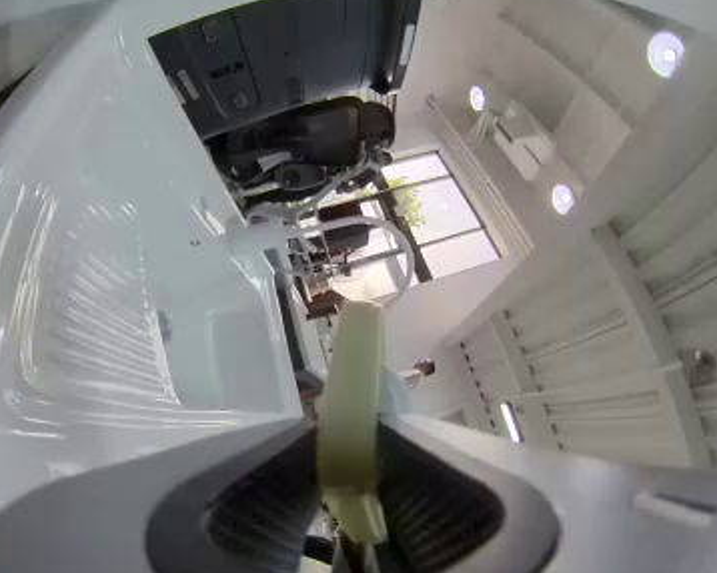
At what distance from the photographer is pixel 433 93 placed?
232.52 inches

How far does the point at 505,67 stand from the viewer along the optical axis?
499.6 centimetres

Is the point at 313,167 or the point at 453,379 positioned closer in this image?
the point at 313,167

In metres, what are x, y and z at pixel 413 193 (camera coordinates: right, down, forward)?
(1.217, -2.028, 6.393)

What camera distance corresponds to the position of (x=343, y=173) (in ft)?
4.688

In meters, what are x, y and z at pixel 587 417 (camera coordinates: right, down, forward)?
(2.143, 1.230, 2.363)

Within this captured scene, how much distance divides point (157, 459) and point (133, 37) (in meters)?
0.431

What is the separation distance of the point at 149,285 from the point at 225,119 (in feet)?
1.830

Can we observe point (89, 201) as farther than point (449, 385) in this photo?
No

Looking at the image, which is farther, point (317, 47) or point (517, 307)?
point (517, 307)

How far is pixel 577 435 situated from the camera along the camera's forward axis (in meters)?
2.530

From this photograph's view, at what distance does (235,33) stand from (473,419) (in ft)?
17.976

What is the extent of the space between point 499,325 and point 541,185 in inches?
138.73

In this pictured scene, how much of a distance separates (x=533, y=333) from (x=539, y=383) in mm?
599

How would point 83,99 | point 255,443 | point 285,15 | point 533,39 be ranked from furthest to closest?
point 533,39 → point 285,15 → point 83,99 → point 255,443

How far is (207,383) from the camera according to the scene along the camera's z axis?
0.577 m

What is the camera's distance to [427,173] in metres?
6.543

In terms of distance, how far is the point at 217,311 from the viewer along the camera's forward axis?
26.25 inches

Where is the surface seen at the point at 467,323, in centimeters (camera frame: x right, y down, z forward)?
(153.7, 52.6, 415.2)

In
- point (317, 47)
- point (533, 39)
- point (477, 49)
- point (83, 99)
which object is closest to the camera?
point (83, 99)

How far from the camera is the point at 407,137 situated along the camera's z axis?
258.01 inches

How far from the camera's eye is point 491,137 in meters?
5.944

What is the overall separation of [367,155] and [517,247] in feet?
16.520
